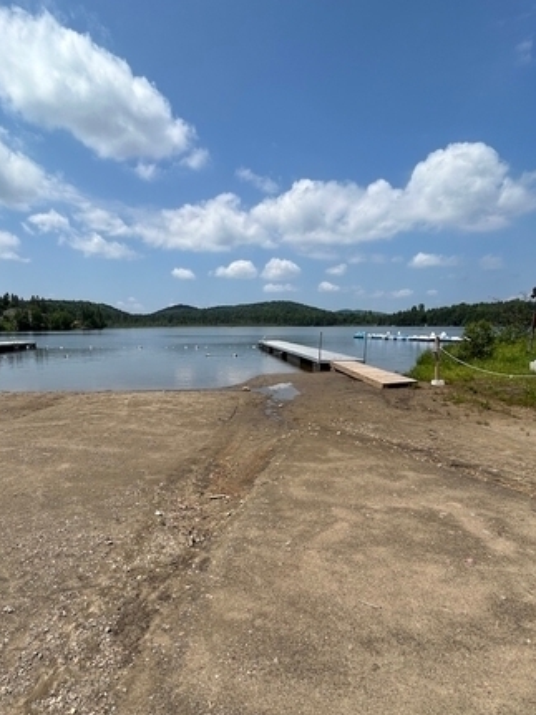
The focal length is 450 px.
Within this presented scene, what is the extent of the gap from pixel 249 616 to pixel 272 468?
11.8 ft

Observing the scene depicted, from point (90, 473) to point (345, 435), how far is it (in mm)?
4718

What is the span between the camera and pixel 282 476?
6.33 meters

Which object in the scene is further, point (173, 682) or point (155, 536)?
point (155, 536)

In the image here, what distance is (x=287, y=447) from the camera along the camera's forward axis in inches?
315

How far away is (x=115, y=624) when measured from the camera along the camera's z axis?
3.08m

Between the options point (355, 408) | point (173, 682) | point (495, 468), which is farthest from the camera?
point (355, 408)

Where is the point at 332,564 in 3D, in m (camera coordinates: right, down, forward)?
(0.56, 1.83, 3.92)

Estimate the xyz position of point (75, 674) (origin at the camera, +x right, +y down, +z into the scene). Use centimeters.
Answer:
(-120, 199, 260)

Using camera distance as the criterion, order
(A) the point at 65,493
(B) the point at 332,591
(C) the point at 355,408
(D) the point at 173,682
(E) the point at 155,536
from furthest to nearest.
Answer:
(C) the point at 355,408
(A) the point at 65,493
(E) the point at 155,536
(B) the point at 332,591
(D) the point at 173,682

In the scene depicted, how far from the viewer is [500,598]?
11.5 feet

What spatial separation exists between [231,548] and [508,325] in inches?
999

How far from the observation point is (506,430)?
361 inches

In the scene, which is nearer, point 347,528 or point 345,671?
point 345,671

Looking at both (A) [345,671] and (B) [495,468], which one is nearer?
(A) [345,671]

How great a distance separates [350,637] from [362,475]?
341 centimetres

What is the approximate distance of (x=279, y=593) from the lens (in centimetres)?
348

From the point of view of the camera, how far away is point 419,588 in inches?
142

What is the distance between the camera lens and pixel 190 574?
376 centimetres

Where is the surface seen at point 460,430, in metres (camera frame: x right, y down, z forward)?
(3.75, 1.49, 9.26)

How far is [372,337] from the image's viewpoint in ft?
224

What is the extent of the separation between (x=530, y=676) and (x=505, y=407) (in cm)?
935

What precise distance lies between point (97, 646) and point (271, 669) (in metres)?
1.19
